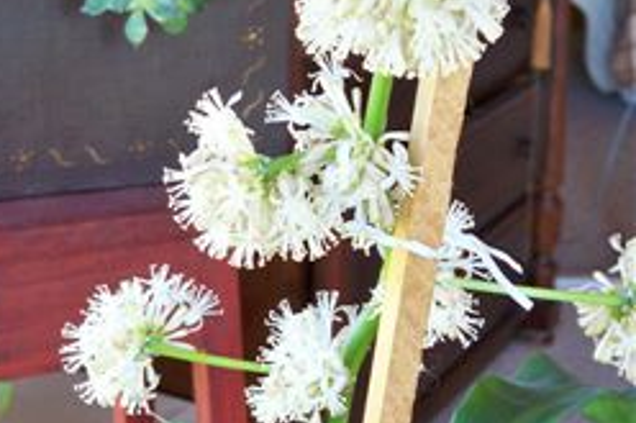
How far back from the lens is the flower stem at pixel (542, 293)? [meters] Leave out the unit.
0.99
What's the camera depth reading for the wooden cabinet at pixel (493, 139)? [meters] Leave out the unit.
2.48
